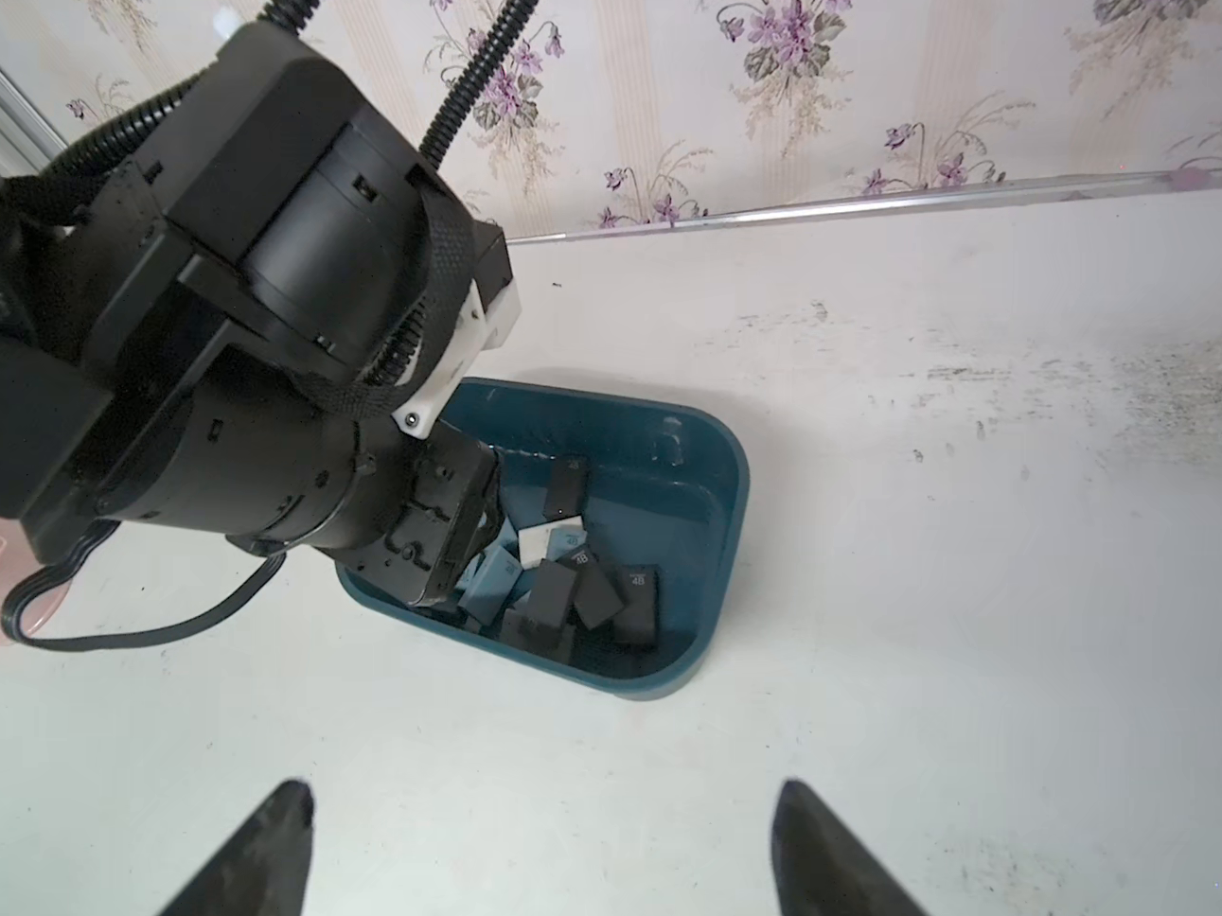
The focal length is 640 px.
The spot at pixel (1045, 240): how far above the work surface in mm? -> It's 0 mm up.
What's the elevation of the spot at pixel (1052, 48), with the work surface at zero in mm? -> It's 77 mm up.
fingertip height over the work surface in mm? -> The tips are 279 mm up.
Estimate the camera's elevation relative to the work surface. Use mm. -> The camera is at 381 mm.
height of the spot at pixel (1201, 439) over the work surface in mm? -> It's 0 mm up.
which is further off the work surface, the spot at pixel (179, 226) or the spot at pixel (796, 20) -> It's the spot at pixel (179, 226).
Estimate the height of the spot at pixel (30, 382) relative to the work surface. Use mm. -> Its height is 318 mm.
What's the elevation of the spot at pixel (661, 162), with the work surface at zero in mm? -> Its height is 37 mm.
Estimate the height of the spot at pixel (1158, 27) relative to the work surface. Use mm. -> It's 80 mm up.
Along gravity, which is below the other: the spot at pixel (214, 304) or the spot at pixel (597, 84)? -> The spot at pixel (597, 84) is lower.
